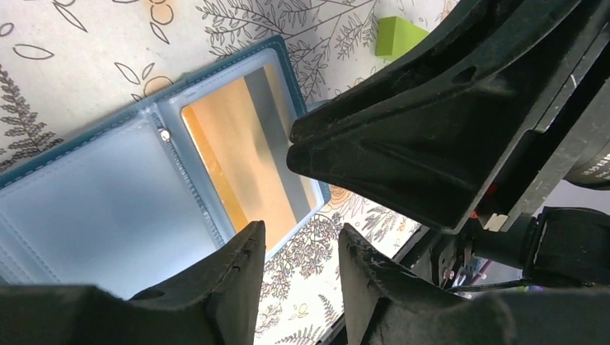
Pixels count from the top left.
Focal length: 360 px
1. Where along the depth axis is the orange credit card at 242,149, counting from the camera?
16.3 cm from the camera.
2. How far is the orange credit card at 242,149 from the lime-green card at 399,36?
It comes to 14.0 cm.
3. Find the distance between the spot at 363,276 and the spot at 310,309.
It's about 16.5 cm.
